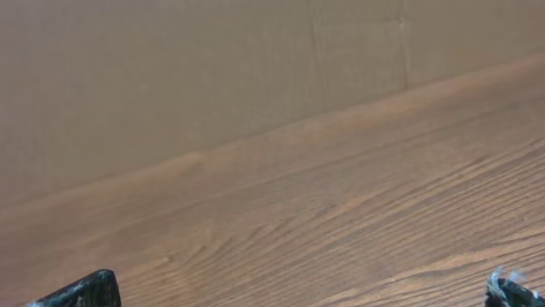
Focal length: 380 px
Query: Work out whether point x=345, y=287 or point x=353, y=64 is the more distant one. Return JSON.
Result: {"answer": "point x=353, y=64"}
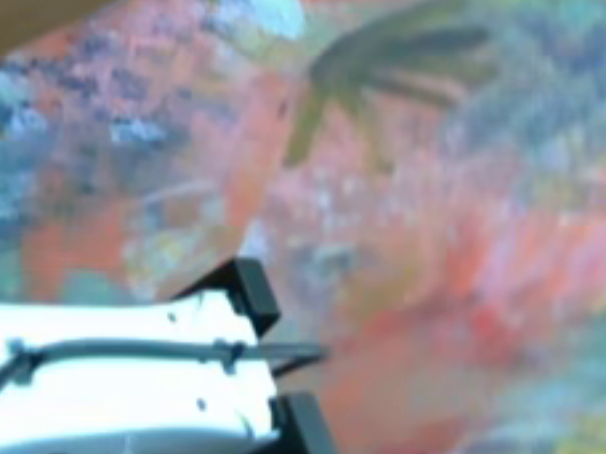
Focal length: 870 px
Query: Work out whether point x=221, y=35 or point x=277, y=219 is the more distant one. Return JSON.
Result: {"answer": "point x=277, y=219"}
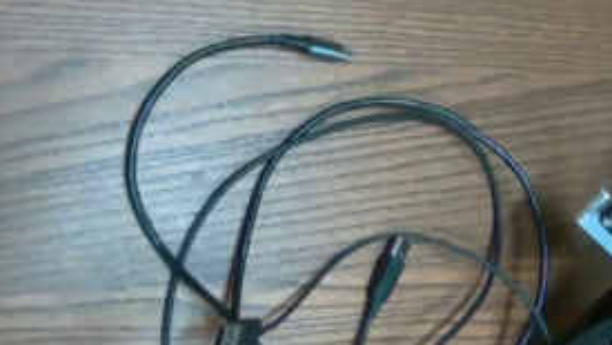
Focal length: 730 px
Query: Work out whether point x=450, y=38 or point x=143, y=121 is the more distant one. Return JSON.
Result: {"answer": "point x=450, y=38"}
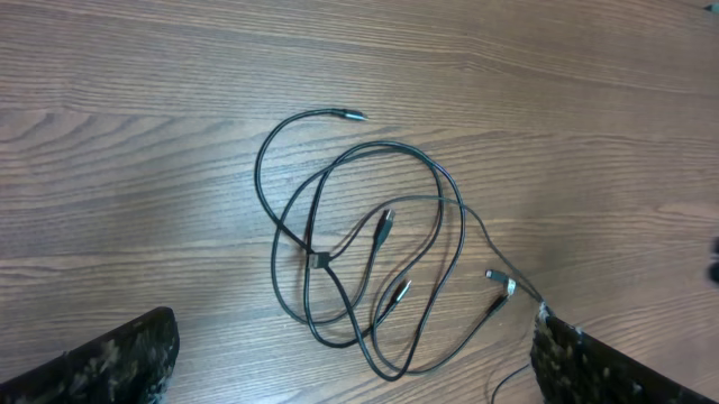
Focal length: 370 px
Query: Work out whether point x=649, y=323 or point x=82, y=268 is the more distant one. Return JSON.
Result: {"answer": "point x=649, y=323"}
